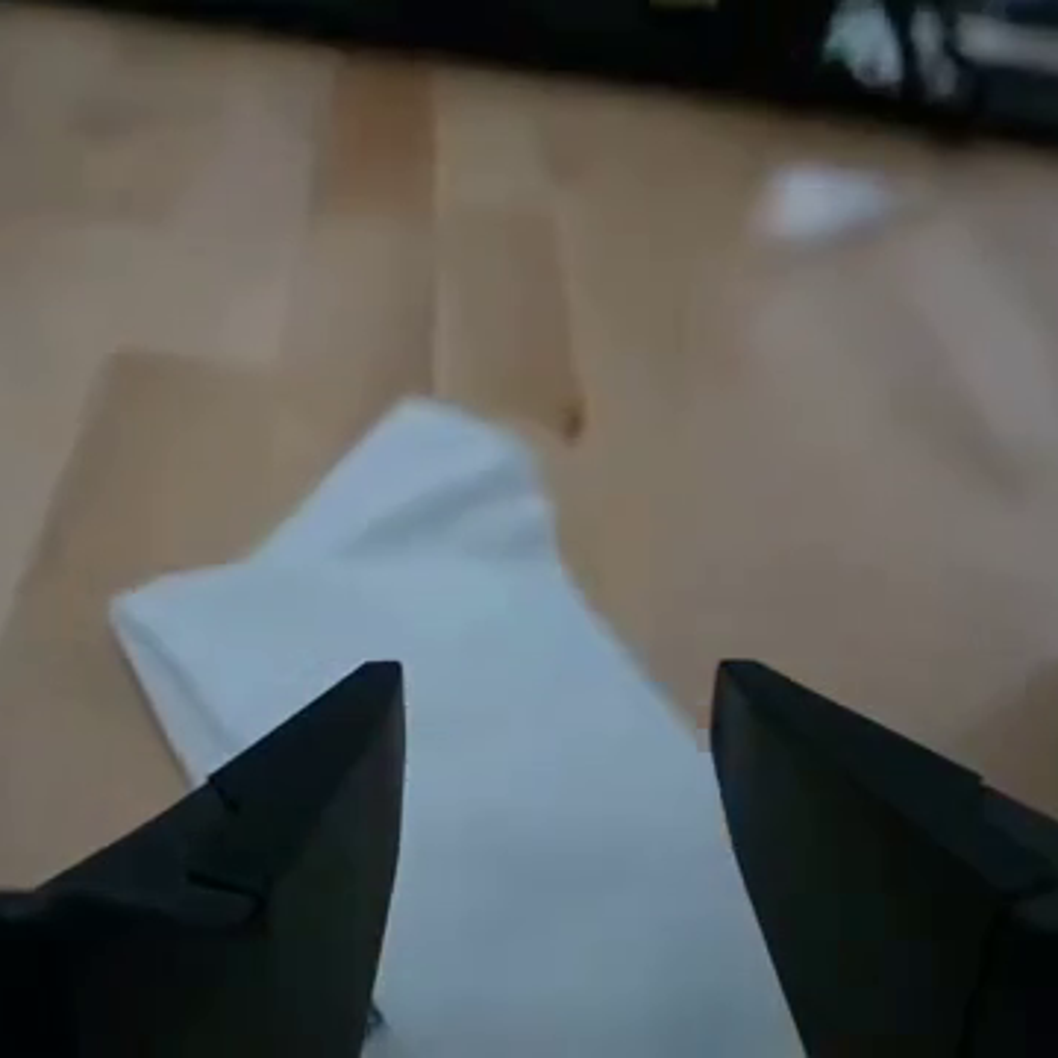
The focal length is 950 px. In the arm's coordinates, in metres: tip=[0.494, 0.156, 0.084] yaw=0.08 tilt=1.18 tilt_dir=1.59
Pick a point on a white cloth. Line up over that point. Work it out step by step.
White cloth: pixel (492, 733)
Going straight down, the gripper lands at: (458, 993)
Offset right in the image ≈ 0.005 m
Offset up in the image ≈ 0.050 m
Image right, in the arm's axes = (cos(yaw), sin(yaw)) = (cos(0.08), sin(0.08)) = (0.997, 0.080)
Image up, in the arm's axes = (-sin(yaw), cos(yaw)) = (-0.080, 0.997)
Move = offset right * image right + offset up * image up = 0.005 * (0.997, 0.080) + 0.050 * (-0.080, 0.997) = (0.001, 0.050) m
New position = tip + move = (0.494, 0.156) + (0.001, 0.050) = (0.495, 0.206) m
Length of the move = sqrt(0.001^2 + 0.050^2) = 0.050 m
Lined up before moving (within 0.02 m)? 0.050 >= 0.02, so no
